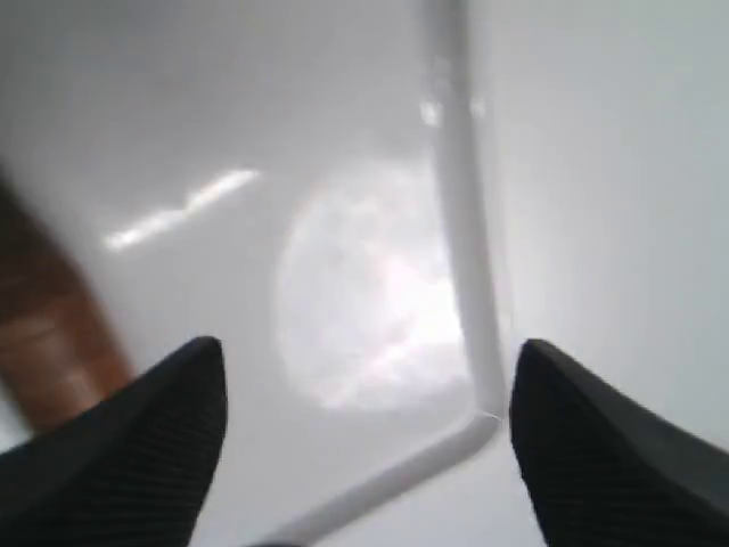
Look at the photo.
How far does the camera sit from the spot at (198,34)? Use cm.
Roughly 15.6 centimetres from the viewpoint.

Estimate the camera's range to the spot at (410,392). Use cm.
It's roughly 25.0 centimetres from the lens.

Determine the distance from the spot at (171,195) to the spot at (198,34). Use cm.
~4.8 centimetres

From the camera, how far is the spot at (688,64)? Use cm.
The spot at (688,64) sits about 22.3 centimetres away.

